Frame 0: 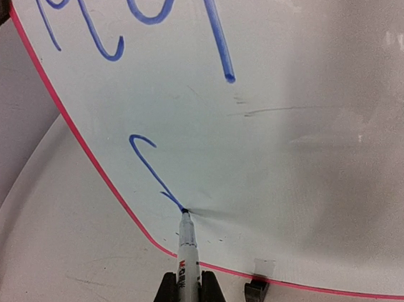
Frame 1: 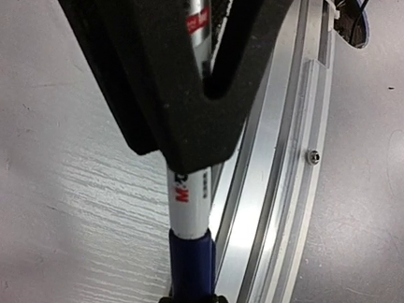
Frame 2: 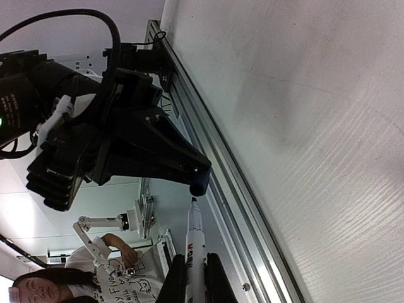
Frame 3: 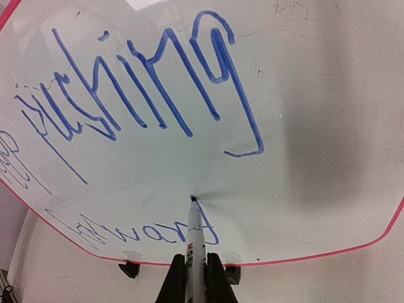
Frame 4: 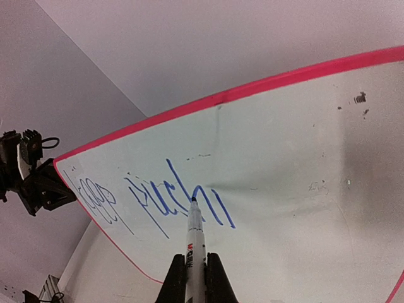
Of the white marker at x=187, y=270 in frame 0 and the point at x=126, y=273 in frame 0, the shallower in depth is the white marker at x=187, y=270 in frame 0.
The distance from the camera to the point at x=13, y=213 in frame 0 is 38.6 cm.
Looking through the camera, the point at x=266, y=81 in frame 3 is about 8.7 cm away.
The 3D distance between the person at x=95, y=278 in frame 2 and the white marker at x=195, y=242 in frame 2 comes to 102.3 cm.
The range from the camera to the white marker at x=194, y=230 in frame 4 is 11.2 cm.
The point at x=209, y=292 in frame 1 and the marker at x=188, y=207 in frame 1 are 3.0 cm apart.
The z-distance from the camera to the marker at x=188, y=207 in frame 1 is 7.2 cm.
